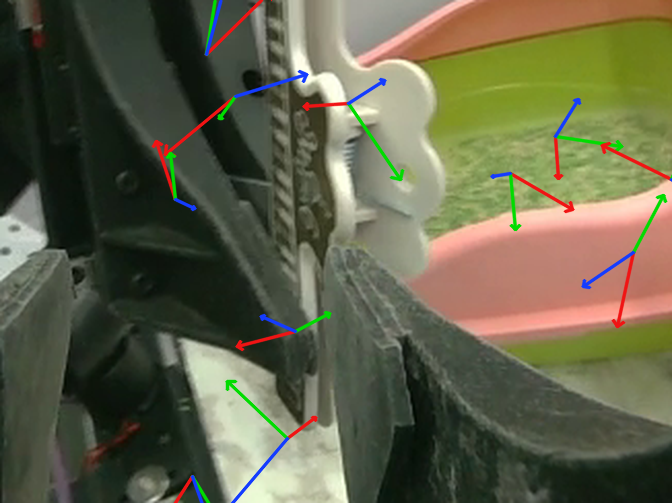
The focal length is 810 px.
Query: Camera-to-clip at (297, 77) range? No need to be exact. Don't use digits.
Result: six inches
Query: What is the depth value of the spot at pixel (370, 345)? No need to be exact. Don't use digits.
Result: four inches
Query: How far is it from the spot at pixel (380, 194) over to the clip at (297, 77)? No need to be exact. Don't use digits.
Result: one inch
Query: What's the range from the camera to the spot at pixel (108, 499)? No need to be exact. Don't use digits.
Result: twenty-four inches
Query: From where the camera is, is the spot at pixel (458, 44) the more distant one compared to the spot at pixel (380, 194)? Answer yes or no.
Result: yes
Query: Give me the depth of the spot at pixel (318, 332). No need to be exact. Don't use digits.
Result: seven inches
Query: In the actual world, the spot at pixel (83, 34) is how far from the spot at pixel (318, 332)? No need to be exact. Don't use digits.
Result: four inches
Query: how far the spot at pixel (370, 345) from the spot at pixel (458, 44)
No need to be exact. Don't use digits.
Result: twenty-three inches
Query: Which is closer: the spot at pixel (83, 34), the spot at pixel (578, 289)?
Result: the spot at pixel (83, 34)
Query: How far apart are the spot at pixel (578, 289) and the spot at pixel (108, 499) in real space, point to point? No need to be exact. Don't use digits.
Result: fourteen inches
